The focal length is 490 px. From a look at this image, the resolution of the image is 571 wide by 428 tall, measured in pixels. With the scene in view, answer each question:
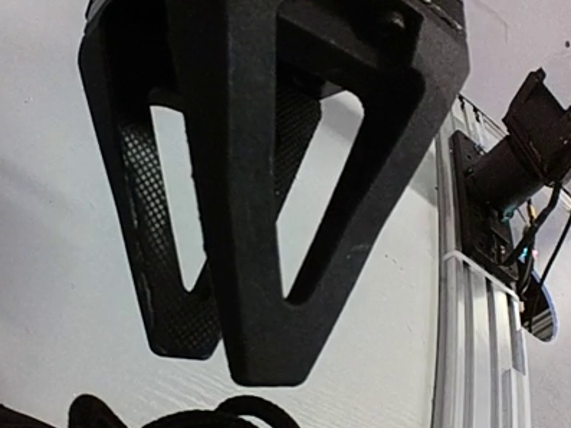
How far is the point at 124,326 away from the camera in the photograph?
0.21 meters

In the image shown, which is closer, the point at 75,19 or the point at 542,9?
the point at 75,19

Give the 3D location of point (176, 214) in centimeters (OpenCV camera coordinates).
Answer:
(-6.1, 0.1, 26.8)

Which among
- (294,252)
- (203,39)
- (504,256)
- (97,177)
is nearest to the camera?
(203,39)

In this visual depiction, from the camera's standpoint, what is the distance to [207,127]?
7.0 cm

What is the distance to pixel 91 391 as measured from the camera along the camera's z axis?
0.18m

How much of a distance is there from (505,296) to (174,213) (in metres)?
0.30

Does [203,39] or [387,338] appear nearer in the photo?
[203,39]

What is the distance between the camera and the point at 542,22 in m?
0.52

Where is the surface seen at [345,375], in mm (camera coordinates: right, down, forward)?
(36, 92, 269)

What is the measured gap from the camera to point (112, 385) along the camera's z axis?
0.630ft

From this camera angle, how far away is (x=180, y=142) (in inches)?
11.88

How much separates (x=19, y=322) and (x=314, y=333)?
0.15m

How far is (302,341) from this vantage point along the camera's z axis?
0.272 ft

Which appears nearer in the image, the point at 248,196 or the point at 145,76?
the point at 248,196

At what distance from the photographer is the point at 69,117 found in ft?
0.87

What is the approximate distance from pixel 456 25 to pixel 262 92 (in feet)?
0.16

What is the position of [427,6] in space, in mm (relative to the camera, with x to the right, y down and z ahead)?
(28, -39, 86)

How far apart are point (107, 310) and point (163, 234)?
0.14 metres

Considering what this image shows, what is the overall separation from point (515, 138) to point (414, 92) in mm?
384

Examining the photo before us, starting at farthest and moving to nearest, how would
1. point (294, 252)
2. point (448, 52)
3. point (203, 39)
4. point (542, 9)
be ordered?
point (542, 9) → point (294, 252) → point (448, 52) → point (203, 39)

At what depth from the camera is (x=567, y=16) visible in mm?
512

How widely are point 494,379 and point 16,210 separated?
1.083 feet
